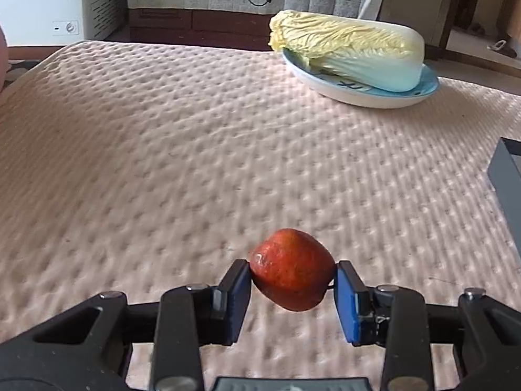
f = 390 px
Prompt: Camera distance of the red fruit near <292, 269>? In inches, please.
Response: about 5.4 inches

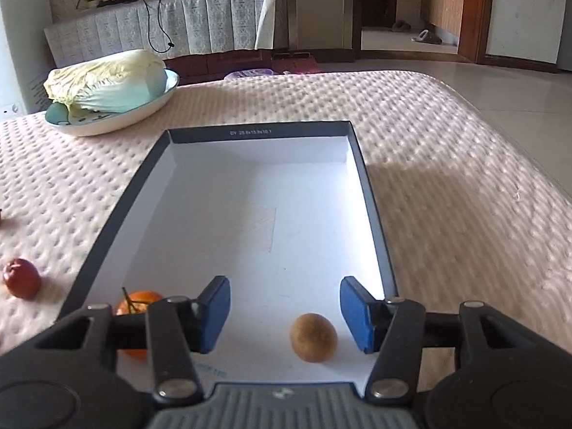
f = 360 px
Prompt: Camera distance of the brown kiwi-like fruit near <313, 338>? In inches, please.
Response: about 6.5 inches

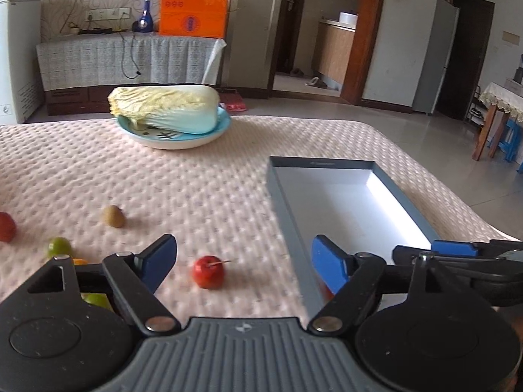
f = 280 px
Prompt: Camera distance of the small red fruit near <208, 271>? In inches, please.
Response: about 8.9 inches

